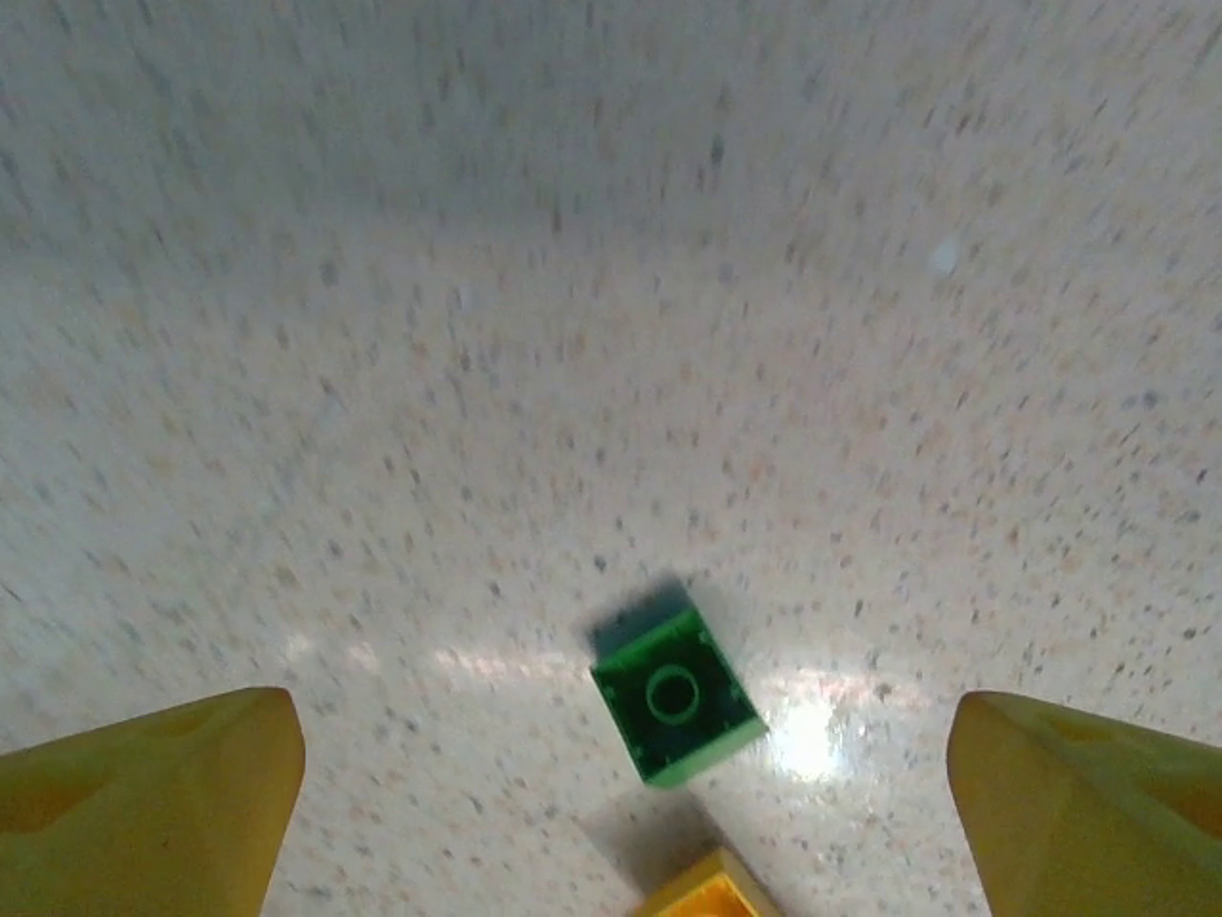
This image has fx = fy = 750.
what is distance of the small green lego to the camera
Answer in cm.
18.3 centimetres.
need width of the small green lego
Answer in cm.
3.1 centimetres.
